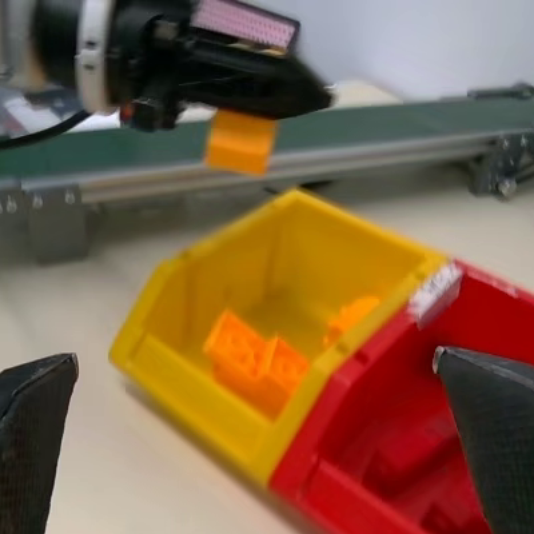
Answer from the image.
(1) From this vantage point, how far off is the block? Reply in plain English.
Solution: 23.6 cm from the camera.
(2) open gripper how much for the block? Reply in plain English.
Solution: Roughly 2.9 cm.
